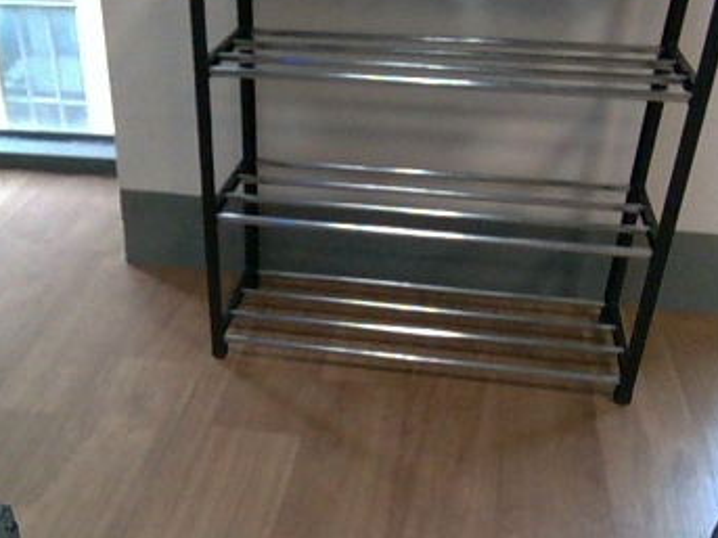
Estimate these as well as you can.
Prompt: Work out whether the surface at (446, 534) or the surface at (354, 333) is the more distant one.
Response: the surface at (354, 333)

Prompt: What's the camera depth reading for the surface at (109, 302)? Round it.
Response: 1.14 metres

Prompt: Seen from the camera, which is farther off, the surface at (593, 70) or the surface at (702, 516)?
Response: the surface at (593, 70)

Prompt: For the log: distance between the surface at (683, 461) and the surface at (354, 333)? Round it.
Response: 0.42 metres

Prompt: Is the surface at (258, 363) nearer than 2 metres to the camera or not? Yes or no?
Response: yes

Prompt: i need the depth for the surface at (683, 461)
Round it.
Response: 0.89 metres

